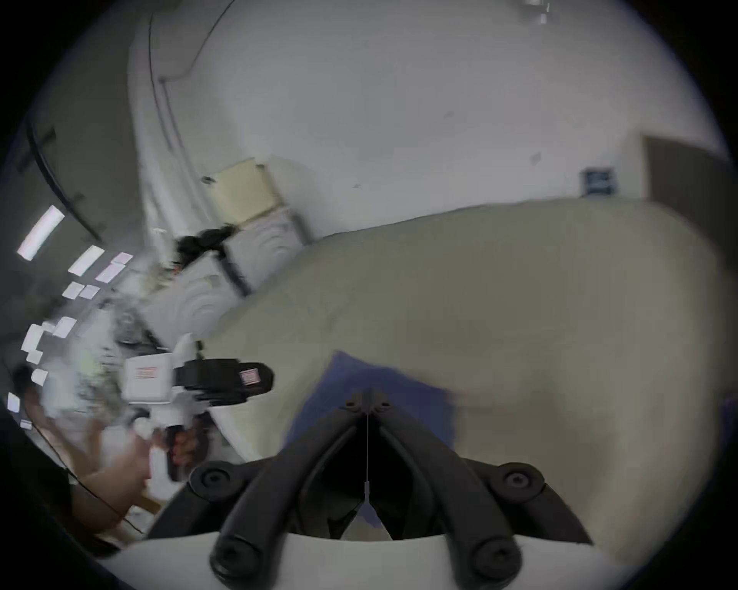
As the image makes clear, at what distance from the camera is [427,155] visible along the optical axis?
0.91 meters

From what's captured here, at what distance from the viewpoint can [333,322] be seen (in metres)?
0.54

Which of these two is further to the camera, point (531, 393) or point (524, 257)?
point (524, 257)

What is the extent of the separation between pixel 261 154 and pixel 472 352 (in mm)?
1946

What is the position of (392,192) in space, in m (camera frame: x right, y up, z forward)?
(0.130, 0.581, 1.138)

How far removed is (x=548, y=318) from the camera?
0.28 meters

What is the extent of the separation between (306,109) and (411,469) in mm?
1590

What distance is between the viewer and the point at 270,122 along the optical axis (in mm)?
1158

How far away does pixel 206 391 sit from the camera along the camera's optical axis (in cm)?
18.8

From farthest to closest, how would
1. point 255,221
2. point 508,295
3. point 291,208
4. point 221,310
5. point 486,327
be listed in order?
point 291,208 → point 255,221 → point 221,310 → point 508,295 → point 486,327

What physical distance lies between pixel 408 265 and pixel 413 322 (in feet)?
0.83

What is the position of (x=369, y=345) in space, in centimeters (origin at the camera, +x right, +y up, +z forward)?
(0.1, -9.7, 41.8)

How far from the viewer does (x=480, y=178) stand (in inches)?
33.54

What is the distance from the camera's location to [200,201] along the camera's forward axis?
5.238ft

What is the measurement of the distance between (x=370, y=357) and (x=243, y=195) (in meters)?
1.57

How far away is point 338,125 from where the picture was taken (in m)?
1.00

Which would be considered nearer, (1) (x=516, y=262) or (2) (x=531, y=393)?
(2) (x=531, y=393)

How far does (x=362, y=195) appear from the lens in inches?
48.90

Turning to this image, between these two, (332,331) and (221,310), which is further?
(221,310)

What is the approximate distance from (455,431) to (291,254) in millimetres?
1532

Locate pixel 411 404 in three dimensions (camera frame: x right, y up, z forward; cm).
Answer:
(5.9, -15.1, 27.7)

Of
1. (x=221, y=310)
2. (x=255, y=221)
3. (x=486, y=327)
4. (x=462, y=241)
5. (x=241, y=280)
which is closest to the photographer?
(x=486, y=327)

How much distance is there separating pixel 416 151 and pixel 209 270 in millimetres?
1307
